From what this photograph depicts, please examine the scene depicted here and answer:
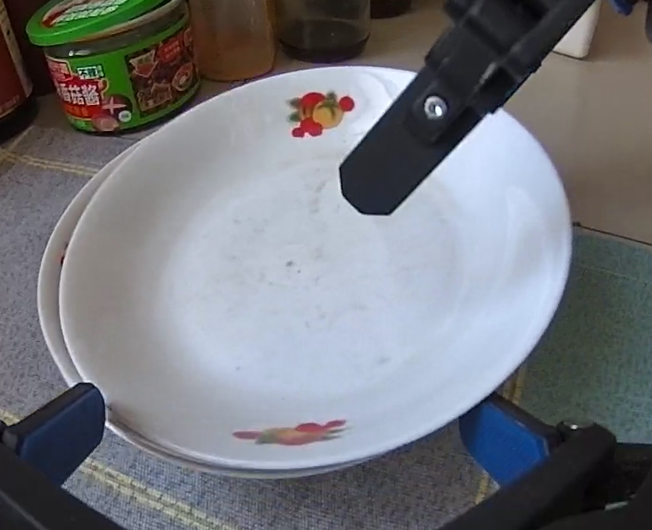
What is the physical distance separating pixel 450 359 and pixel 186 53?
0.256m

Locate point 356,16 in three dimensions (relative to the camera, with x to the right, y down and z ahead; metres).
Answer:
(0.024, -0.172, 0.359)

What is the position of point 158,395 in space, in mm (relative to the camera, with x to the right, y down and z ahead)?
(-46, 36, 146)

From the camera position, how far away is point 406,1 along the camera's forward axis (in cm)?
42.3

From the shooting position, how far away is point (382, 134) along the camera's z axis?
0.421 ft

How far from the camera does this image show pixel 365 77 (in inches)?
8.64

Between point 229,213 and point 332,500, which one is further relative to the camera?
point 229,213

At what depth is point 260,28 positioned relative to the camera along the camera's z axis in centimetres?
34.1

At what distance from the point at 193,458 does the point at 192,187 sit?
11.4 centimetres

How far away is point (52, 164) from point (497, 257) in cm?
26.0

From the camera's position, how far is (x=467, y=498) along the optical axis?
0.167m

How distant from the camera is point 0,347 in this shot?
21.1cm

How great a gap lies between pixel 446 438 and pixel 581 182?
17.0 cm

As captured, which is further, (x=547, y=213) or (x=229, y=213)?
(x=229, y=213)

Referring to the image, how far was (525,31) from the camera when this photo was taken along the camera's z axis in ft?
0.280

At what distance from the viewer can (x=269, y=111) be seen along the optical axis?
22.4 cm

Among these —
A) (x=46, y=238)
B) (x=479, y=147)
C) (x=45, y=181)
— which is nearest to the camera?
(x=479, y=147)

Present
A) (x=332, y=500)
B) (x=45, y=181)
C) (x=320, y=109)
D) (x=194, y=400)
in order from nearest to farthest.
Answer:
(x=194, y=400) < (x=332, y=500) < (x=320, y=109) < (x=45, y=181)

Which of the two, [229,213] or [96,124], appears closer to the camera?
[229,213]

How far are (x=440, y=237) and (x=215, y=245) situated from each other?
79mm

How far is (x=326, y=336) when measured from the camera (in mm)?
168

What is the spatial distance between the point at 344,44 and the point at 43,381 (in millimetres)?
288

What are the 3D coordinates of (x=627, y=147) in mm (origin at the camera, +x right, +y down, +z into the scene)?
(185, -71, 299)
